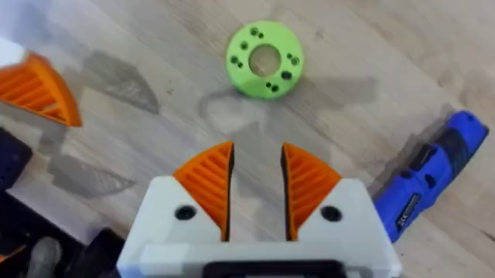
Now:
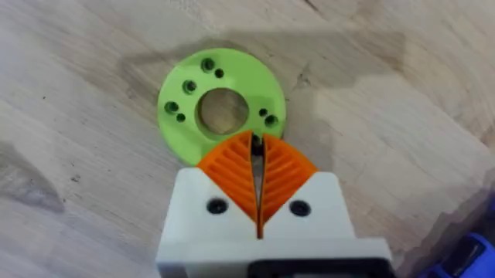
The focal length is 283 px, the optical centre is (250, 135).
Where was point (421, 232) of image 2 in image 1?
[396, 147]
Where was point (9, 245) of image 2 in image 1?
[123, 134]
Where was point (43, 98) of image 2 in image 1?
[158, 38]
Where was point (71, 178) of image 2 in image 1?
[167, 91]
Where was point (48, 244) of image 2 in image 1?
[147, 136]
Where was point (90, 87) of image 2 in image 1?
[187, 33]
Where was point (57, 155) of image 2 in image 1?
[161, 75]
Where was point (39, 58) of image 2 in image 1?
[160, 13]
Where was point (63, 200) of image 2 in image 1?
[159, 105]
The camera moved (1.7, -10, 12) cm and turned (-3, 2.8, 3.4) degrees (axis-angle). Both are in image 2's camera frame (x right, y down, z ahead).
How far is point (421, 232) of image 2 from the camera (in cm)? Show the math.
In image 1: (396, 147)
Lens distortion: small
Without the rotation = (396, 147) rotated by (3, -2.8, -3.4) degrees = (379, 124)
Disparity in y = 124 - 232 = -108 px
Pixels from centre = 124 - 135 = -11 px
Depth = (focal length * move down - pixels from centre * move ahead) / disparity = (283 * (-10) - (-11) * 12) / (-108) = (-2830 - (-132)) / (-108) = -2698 / (-108) = 25.0 cm
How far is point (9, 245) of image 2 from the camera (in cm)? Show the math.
In image 1: (123, 134)
Lens distortion: small
Without the rotation = (123, 134) rotated by (3, -2.8, -3.4) degrees = (106, 127)
Disparity in y = 127 - 245 = -118 px
Pixels from centre = 127 - 135 = -8 px
Depth = (focal length * move down - pixels from centre * move ahead) / disparity = (283 * (-10) - (-8) * 12) / (-118) = (-2830 - (-96)) / (-118) = -2734 / (-118) = 23.2 cm
